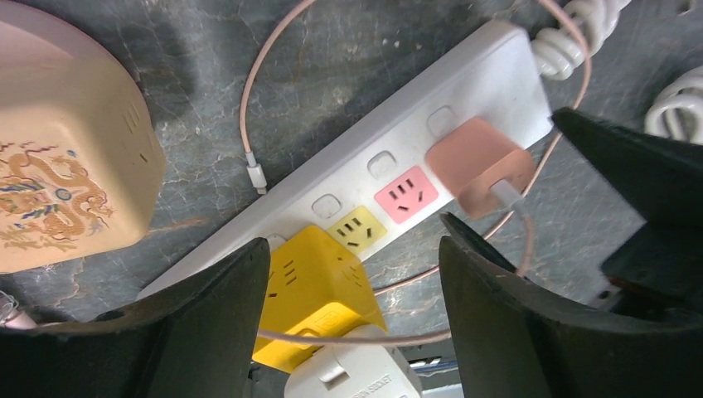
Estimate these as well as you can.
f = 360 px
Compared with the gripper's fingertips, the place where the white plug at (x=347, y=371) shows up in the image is lower.
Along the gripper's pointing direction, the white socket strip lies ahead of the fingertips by 9 cm.
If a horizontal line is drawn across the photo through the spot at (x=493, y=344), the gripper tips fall above it.
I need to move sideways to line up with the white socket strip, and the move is 7 cm right.
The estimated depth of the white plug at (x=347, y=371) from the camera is 19 cm.
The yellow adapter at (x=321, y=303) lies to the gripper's left.
